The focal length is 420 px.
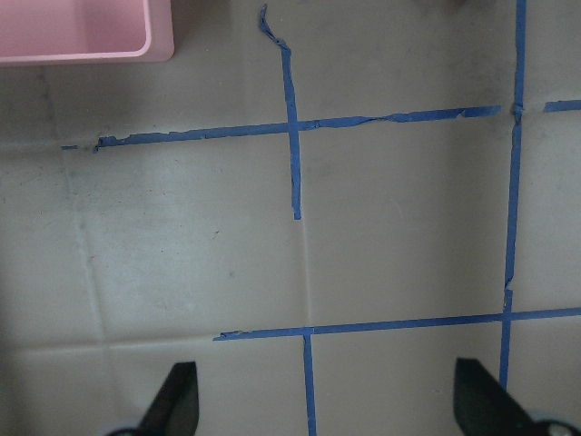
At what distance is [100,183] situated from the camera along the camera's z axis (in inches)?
18.25

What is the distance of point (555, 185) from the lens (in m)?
0.465

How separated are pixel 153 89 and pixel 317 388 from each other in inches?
15.75

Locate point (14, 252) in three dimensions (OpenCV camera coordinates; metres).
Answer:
(-0.324, 0.044, 0.482)

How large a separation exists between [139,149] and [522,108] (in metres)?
0.413

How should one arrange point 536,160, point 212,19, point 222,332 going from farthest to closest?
point 222,332 → point 536,160 → point 212,19

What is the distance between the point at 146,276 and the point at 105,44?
255 mm

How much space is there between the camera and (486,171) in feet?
1.514

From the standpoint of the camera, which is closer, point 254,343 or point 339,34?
point 339,34

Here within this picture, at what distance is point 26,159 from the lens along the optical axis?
1.498 ft

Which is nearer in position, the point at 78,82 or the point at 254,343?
the point at 78,82

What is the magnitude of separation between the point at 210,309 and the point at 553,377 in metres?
0.436

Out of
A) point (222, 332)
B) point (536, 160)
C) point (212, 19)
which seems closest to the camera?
point (212, 19)

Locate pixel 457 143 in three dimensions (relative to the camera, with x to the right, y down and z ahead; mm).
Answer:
(174, -77, 454)

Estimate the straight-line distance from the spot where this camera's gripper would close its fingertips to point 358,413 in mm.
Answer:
428

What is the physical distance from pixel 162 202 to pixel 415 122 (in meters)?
0.291

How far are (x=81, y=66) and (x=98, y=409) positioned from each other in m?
0.414

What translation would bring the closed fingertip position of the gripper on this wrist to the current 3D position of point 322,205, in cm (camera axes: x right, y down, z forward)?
(1.9, -7.1, 31.1)

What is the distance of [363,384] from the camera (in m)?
0.525

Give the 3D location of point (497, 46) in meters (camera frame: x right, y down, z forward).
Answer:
(0.207, -0.173, 0.431)

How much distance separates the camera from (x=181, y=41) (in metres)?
0.429

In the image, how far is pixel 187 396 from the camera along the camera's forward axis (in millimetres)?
132

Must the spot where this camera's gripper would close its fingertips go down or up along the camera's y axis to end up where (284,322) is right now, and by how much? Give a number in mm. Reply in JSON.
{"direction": "down", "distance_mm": 69}

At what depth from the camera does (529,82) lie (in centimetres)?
43.9

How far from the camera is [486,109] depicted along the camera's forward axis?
446mm

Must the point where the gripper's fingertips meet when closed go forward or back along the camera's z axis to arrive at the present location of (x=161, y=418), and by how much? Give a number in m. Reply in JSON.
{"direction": "back", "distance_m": 0.049}
